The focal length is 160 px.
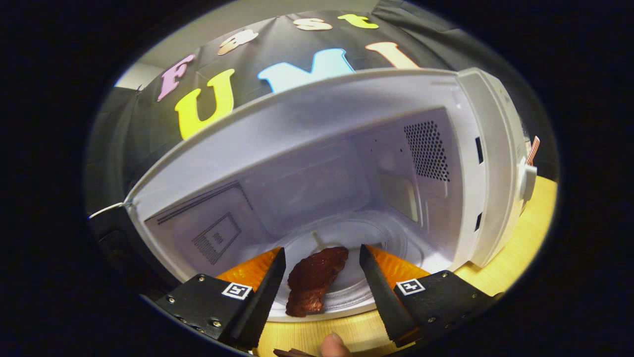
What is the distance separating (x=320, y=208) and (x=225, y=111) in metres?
0.480

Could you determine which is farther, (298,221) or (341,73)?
(341,73)

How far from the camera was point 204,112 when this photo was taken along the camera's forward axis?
0.416 m

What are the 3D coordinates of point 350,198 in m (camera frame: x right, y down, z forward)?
(0.058, 0.031, 0.326)

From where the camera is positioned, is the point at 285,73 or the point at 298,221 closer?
the point at 298,221

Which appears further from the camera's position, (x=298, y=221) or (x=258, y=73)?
(x=258, y=73)

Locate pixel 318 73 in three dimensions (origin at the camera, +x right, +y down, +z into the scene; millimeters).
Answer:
(-12, -427, 418)

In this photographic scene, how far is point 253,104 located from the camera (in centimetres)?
6.3

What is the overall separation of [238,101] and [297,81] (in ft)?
0.687

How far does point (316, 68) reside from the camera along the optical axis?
415 millimetres

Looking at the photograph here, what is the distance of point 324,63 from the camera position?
41.2 cm

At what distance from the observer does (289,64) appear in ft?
1.353

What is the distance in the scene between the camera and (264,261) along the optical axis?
0.379ft

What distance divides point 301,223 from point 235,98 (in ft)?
1.677

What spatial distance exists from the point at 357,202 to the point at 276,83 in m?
0.492

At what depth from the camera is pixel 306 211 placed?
0.329 m

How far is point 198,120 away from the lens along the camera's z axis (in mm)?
417

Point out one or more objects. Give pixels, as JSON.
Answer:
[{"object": "meat", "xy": [314, 280]}, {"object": "microwave", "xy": [317, 163]}]
